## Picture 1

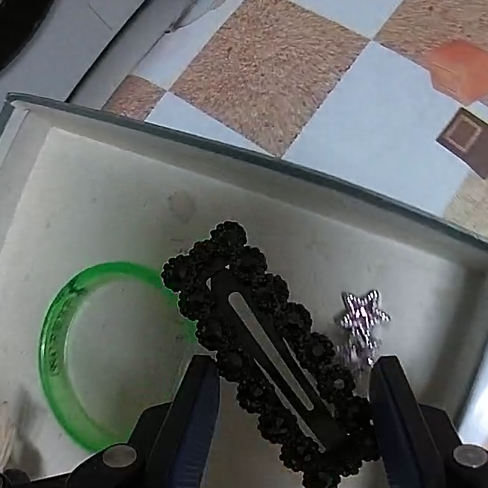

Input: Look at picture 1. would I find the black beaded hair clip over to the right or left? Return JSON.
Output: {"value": "right"}
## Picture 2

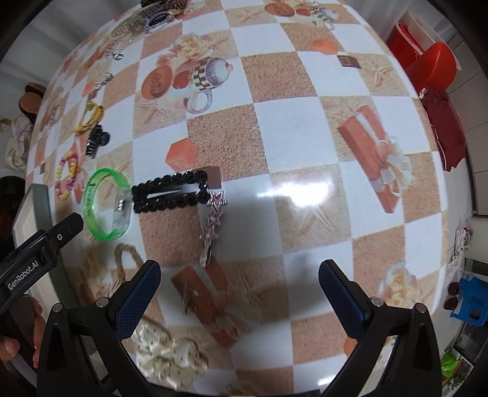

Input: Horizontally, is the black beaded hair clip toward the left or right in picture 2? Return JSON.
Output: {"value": "left"}
